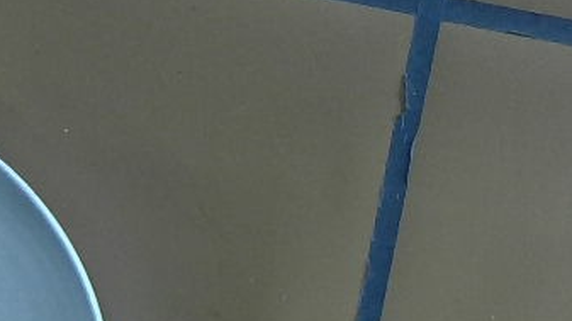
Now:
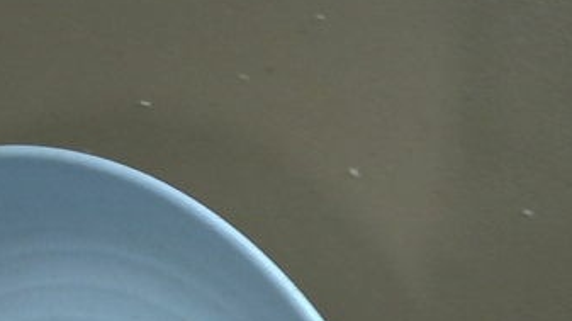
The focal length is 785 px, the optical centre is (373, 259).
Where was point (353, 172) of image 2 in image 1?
out of view
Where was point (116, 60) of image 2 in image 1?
out of view
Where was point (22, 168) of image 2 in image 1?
out of view
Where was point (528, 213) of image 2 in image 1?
[66, 129]
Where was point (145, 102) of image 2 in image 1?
out of view
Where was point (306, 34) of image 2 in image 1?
out of view
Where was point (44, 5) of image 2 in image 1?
out of view
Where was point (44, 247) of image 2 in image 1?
out of view
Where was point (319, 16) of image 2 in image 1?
out of view
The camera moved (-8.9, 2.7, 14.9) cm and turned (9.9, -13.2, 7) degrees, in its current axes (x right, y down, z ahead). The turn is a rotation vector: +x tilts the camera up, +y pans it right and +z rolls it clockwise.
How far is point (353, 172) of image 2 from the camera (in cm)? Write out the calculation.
Same point in image 1: out of view, so can't triangulate
Depth by eye: about 20.5 cm
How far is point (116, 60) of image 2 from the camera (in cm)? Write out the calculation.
Same point in image 1: out of view, so can't triangulate
Depth by eye: about 22.5 cm
